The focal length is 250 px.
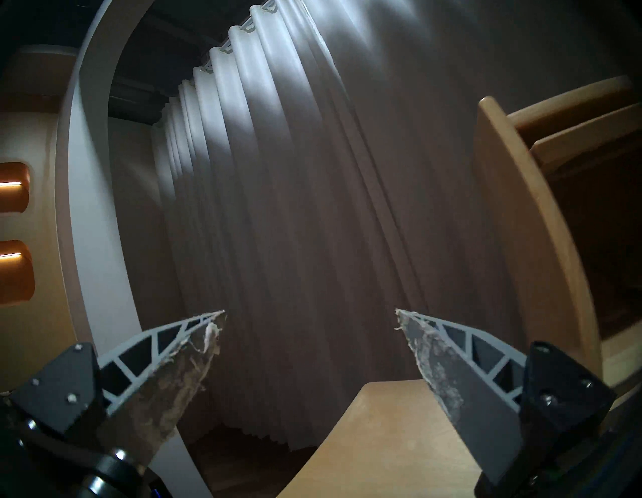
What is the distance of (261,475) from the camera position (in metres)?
1.162

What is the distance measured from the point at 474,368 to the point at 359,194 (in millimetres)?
1066

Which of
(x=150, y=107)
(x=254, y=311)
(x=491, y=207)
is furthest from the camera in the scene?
(x=150, y=107)

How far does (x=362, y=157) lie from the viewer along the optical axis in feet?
3.519

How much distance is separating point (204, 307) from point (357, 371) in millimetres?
1185

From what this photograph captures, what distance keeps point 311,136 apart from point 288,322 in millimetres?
978

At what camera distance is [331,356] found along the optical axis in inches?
46.89

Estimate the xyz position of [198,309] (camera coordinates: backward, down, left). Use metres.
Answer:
(-1.760, 0.464, 0.884)

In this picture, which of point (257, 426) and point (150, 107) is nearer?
point (257, 426)

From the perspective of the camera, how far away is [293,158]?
4.209 feet

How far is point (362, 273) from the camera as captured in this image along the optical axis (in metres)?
1.102

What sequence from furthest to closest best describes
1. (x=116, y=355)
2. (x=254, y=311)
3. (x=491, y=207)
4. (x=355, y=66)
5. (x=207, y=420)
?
1. (x=207, y=420)
2. (x=254, y=311)
3. (x=355, y=66)
4. (x=491, y=207)
5. (x=116, y=355)

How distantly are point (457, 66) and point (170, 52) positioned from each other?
2724 millimetres

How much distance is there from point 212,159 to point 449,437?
179.0 centimetres

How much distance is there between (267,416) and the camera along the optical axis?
4.764 feet

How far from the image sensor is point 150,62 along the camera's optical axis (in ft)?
6.497

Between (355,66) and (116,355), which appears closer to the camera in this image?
(116,355)

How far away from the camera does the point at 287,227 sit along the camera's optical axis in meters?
1.269

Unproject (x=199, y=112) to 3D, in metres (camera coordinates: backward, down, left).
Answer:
(-1.658, -0.994, 0.860)

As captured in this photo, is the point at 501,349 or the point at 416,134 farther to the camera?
the point at 416,134

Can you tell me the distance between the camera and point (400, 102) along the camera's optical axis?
0.985m

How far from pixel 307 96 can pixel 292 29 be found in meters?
0.460

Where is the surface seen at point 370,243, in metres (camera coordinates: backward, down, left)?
(-1.074, -0.021, -0.235)
